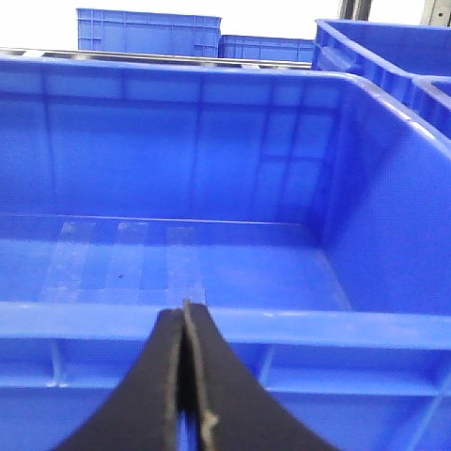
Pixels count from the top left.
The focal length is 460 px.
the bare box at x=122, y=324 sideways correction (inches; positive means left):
+0.7
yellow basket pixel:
can't see any yellow basket
